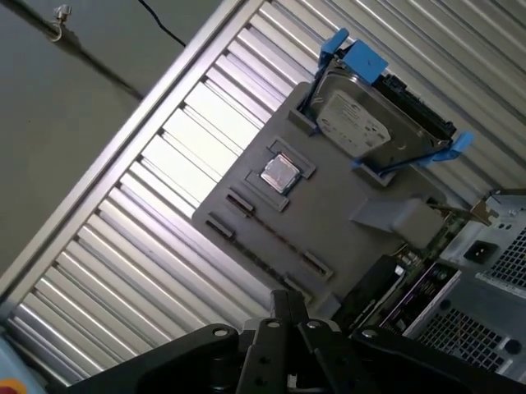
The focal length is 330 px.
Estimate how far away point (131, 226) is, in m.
0.376
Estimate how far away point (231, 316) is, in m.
0.376
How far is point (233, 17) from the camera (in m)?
0.372
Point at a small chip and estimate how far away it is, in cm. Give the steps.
Location: (280, 172)
Edge pixels: (268, 162), (291, 185)
Apparent span = sqrt((291 - 268)**2 + (185 - 162)**2) = 33 px
Physical span ~ 3.5 cm
Distance = focal length * physical span / apparent span = 330 * 3.5 / 33 = 35.0 cm
